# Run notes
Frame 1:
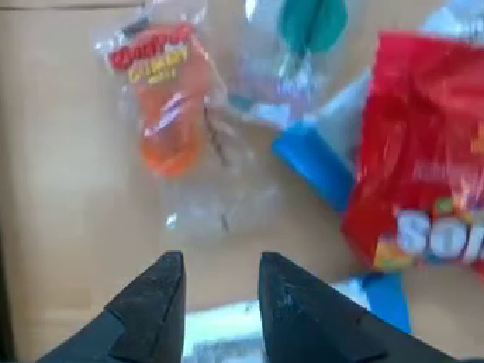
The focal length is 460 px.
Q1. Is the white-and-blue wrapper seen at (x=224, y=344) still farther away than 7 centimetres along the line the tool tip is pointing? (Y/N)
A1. N

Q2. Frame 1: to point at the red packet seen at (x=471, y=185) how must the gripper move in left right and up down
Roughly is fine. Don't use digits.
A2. Right seven centimetres; up two centimetres

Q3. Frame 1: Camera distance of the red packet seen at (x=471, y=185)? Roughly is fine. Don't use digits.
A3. Twelve centimetres

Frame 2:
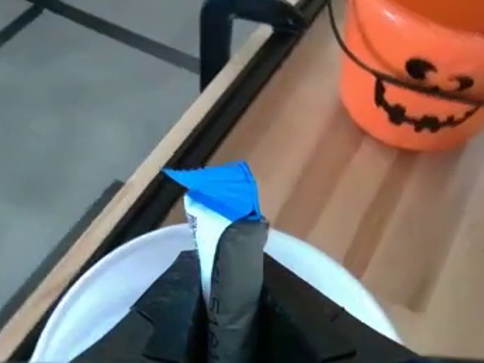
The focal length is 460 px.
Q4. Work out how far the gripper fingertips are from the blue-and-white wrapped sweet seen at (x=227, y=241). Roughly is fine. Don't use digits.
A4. Three centimetres

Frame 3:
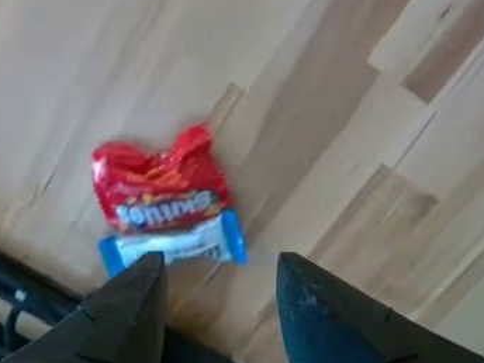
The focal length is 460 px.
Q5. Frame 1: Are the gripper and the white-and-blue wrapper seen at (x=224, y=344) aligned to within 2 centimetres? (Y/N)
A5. N

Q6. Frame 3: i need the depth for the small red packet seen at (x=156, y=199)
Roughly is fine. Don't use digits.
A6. Twenty-six centimetres

